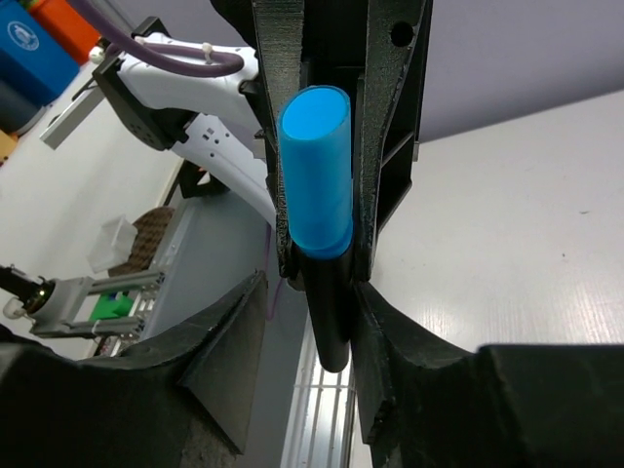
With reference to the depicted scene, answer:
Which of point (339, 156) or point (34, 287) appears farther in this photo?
point (34, 287)

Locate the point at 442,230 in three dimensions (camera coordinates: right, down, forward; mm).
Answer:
(195, -2, 610)

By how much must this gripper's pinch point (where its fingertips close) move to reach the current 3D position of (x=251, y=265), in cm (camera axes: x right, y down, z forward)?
(-13.4, 5.0, 63.0)

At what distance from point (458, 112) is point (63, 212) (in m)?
2.124

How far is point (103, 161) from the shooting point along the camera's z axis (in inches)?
92.45

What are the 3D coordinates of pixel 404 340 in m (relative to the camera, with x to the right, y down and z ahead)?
(0.018, 0.023, 0.081)

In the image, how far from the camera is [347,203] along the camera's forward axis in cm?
9.2

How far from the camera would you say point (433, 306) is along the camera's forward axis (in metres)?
0.544

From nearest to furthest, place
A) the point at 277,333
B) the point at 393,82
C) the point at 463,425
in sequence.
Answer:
the point at 463,425 → the point at 393,82 → the point at 277,333

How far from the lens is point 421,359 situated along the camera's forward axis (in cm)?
6.7

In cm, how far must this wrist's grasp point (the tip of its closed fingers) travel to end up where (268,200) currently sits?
39.0

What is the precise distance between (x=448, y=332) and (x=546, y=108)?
458 mm

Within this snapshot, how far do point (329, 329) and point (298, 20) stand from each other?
0.106 meters

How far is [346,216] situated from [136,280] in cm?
94.4

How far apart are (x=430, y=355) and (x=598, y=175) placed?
1.981 feet

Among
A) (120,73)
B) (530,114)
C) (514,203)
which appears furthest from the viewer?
(530,114)

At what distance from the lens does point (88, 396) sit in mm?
43

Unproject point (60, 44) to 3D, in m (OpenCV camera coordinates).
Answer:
(-1.635, -1.186, 2.391)

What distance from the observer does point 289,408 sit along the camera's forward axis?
559 millimetres

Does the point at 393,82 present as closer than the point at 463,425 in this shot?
No

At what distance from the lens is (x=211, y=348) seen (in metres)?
0.077

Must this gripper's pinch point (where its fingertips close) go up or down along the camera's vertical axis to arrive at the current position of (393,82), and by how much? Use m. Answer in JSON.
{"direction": "up", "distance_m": 0.068}

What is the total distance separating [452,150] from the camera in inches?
27.40

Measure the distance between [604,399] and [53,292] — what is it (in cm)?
115.5

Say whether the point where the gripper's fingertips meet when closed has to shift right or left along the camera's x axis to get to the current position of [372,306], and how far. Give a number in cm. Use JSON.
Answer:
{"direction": "right", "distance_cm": 2.0}

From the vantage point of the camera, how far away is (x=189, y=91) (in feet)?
1.175

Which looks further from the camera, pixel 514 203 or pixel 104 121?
pixel 104 121
